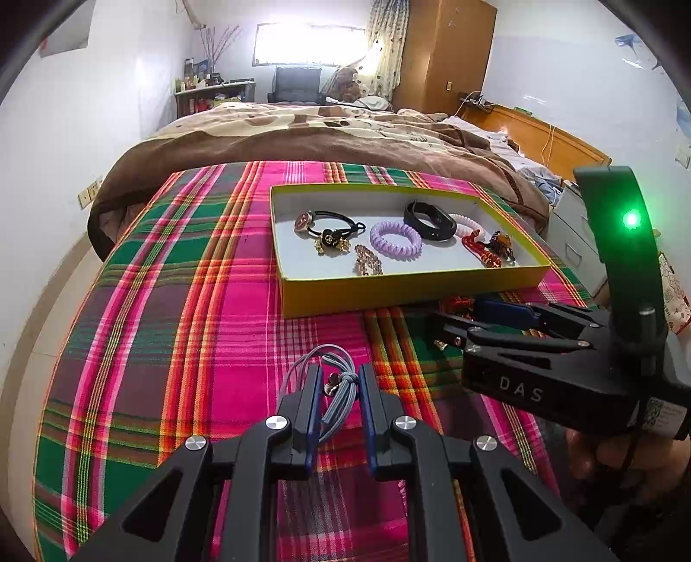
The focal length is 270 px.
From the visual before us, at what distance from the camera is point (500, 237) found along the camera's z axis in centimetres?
25.3

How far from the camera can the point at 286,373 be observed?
0.484 feet

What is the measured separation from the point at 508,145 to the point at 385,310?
185.2 centimetres

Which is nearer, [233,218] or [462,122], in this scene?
[233,218]

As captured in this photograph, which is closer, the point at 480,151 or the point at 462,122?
the point at 480,151

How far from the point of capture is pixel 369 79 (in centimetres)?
203.1

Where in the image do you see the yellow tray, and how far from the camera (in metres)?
[410, 298], 0.192 metres

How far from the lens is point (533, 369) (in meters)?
0.082

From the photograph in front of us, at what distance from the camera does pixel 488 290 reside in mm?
217

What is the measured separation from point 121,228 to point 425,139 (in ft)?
4.132

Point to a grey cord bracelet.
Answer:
[341,391]

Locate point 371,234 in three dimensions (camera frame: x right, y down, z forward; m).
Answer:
(0.028, -0.064, 0.246)

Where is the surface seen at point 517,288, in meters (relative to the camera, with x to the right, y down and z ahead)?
(0.181, -0.015, 0.231)

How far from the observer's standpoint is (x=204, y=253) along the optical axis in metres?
0.212

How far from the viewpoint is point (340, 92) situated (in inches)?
80.20

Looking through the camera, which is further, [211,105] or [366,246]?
[211,105]

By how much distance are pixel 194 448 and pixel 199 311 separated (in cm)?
12.5

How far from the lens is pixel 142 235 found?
0.714ft

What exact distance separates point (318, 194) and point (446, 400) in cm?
22.9
